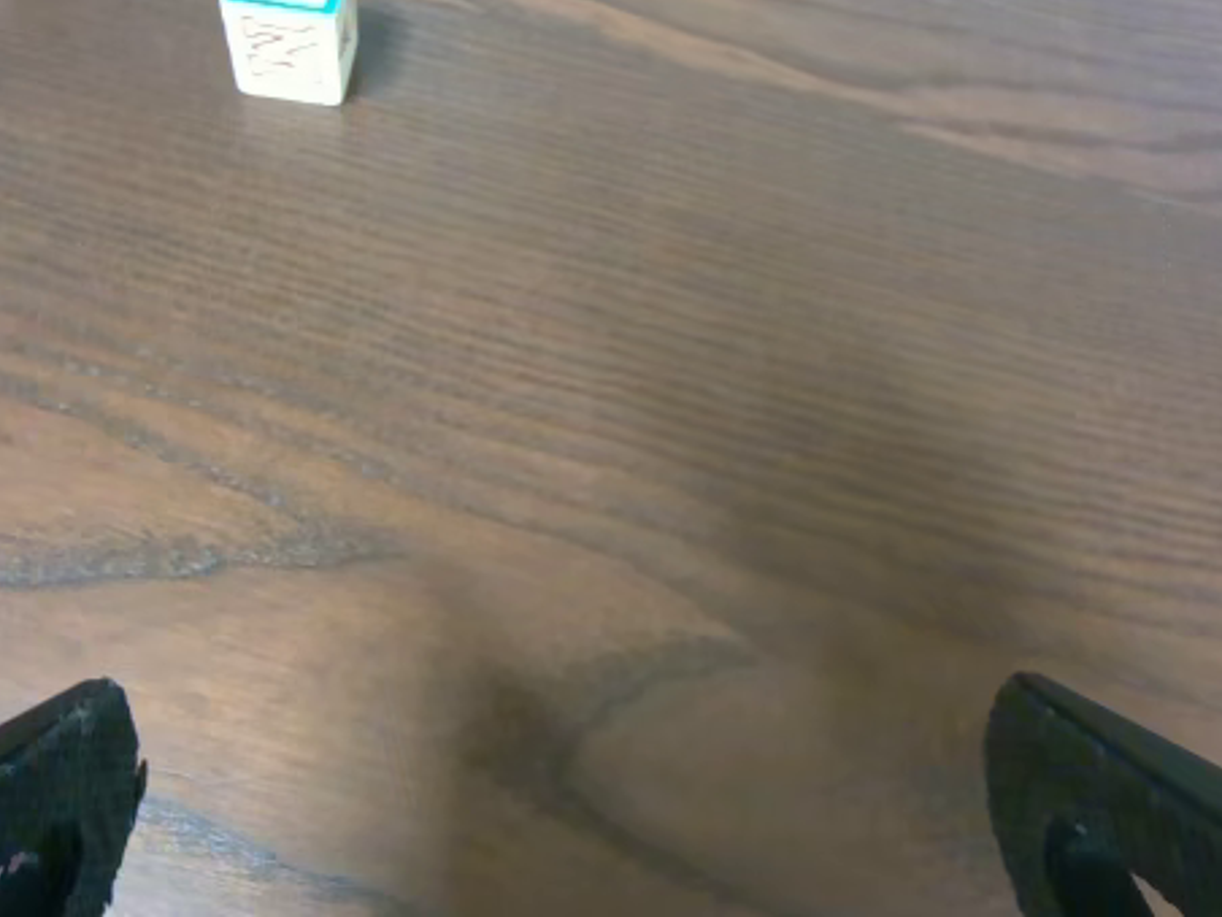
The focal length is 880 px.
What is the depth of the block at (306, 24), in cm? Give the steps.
True size ≈ 3.3 cm
Edge pixels: (225, 24), (355, 24)
Size in the image = 355 − 225 = 130 px
Depth = focal length × true size ÷ size in the image = 880 × 3.3 ÷ 130 = 22.3 cm
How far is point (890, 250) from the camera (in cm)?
25.3
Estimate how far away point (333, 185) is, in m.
0.23
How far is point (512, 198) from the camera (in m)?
0.24
